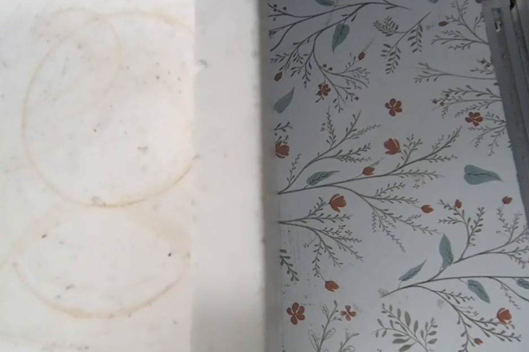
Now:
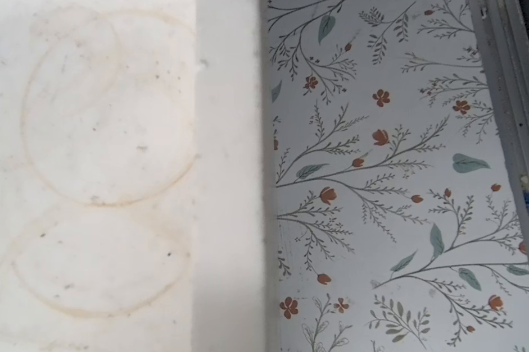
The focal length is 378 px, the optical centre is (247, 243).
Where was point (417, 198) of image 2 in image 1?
[427, 208]
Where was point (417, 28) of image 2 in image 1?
[431, 38]
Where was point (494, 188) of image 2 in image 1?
[505, 200]
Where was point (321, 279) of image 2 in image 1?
[328, 286]
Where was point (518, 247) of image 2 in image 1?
[528, 260]
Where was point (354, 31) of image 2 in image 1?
[368, 40]
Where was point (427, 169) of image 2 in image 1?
[438, 179]
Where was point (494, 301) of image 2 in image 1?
[503, 314]
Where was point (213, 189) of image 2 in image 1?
moved
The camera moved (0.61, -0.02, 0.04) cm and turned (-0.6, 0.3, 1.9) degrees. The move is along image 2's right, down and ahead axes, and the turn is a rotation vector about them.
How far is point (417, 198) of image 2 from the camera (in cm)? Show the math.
In image 1: (427, 208)
Lens distortion: small
Without the rotation = (427, 208) rotated by (0.6, -0.3, -1.9) degrees = (423, 198)
Shift in x = 423 - 417 = 6 px, too small to triangulate
Estimated depth ~ 35.1 cm
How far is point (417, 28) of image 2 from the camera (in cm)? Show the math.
In image 1: (431, 38)
Lens distortion: small, but non-square pixels can throw off triangulation
Estimated depth ~ 38.9 cm
